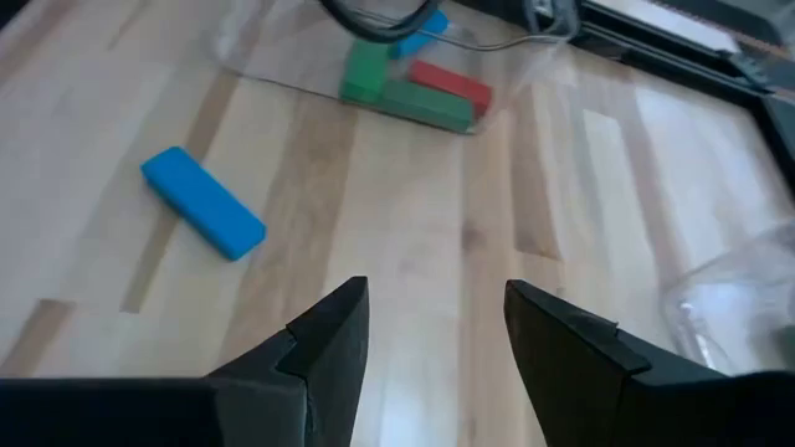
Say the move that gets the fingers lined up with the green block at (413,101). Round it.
1 cm to the left / 4 cm up
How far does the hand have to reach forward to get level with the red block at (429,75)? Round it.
approximately 26 cm
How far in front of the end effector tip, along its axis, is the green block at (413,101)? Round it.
approximately 24 cm
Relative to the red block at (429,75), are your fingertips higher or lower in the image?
lower
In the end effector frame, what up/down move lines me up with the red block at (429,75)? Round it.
5 cm up
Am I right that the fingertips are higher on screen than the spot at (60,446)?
yes
